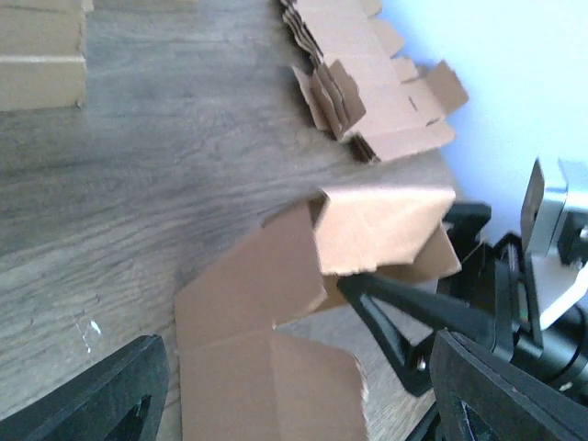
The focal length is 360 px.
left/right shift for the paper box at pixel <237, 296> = Left: 35 millimeters.
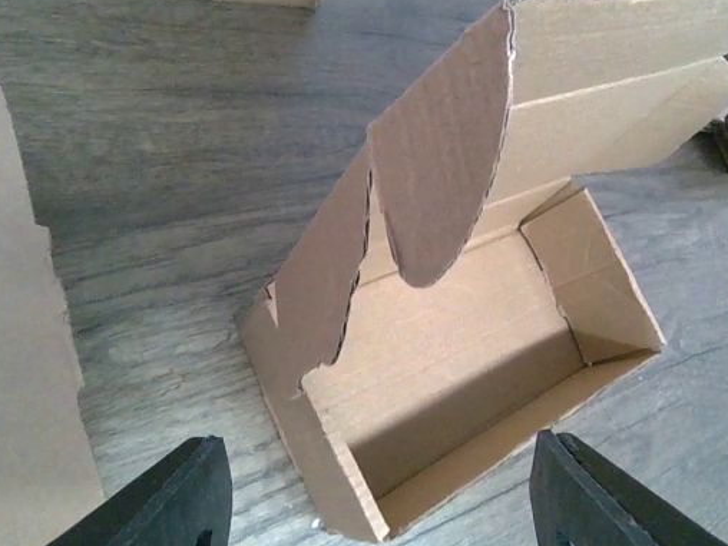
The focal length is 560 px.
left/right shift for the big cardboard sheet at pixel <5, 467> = Left: 117 millimeters.
